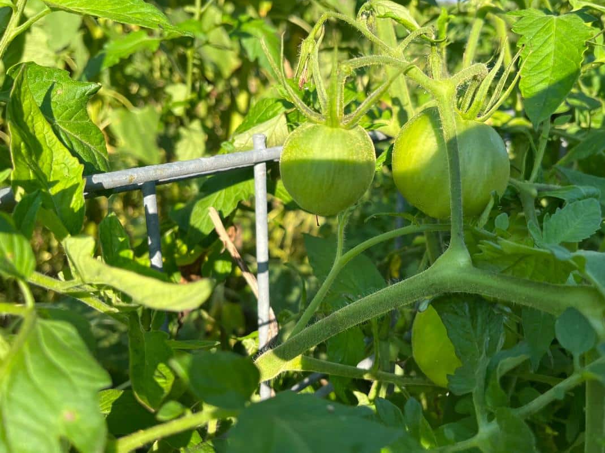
Q1. Does the round green tomato at pixel (433,165) stretch wider than 4 cm?
A1. yes

Q2. Not the length, the width: how wide is the hairy green stem at pixel (433,286)? Report lengths in cm. Answer in a sentence.
A2. To fit around the hairy green stem at pixel (433,286), the fingers should spread 1 cm.

Q3. What's the camera depth reading for the tomato stem at pixel (452,165)? Report lengths in cm. Answer in a sentence.
A3. In this image, the depth of the tomato stem at pixel (452,165) is roughly 42 cm.

Q4. How far is the hairy green stem at pixel (433,286) from where the picture was taken? Report lengths in cm. Answer in a sentence.
A4. The camera depth at the hairy green stem at pixel (433,286) is 41 cm.

